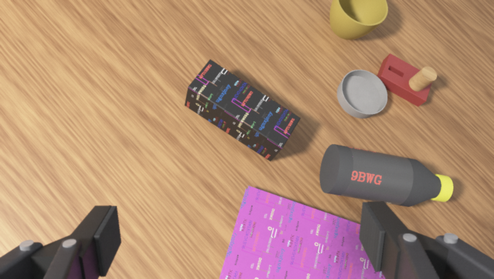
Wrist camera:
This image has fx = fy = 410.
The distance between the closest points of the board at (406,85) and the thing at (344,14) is 3.8 centimetres.
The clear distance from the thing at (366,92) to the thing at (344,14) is 4.6 centimetres.
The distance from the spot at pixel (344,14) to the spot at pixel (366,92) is 10.0 centimetres.
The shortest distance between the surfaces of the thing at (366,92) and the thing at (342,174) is 5.5 centimetres.
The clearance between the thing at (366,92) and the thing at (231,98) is 8.2 centimetres.
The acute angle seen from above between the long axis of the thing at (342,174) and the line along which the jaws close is 7 deg.
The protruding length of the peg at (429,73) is 2.8 centimetres.
